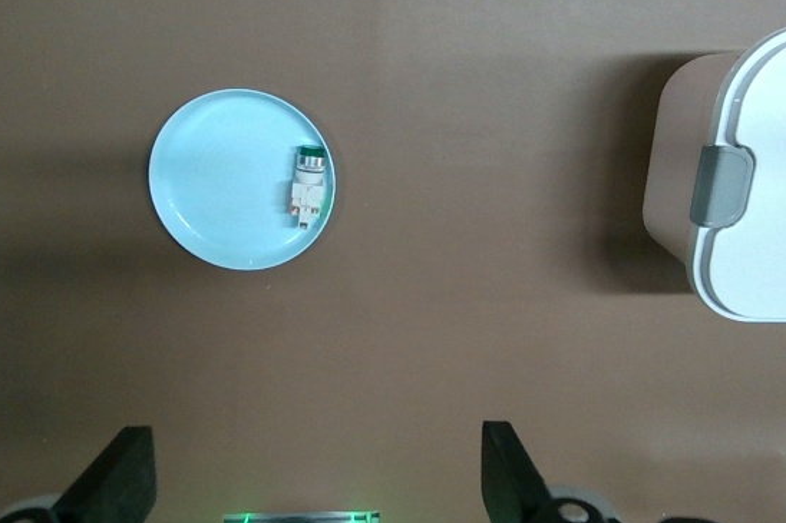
> The gripper needs to line up with the blue plate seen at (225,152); what side-to-side move does that take? Roughly is fine. Write numbers in words.
five inches to the left
> How far in the gripper's pointing direction does the blue plate lie beyond the fingertips? Roughly is fine. Write numbers in words.
sixteen inches
> up or down, tool frame, gripper line to the blue plate, how far
Roughly is fine. Write numbers in words.
four inches up
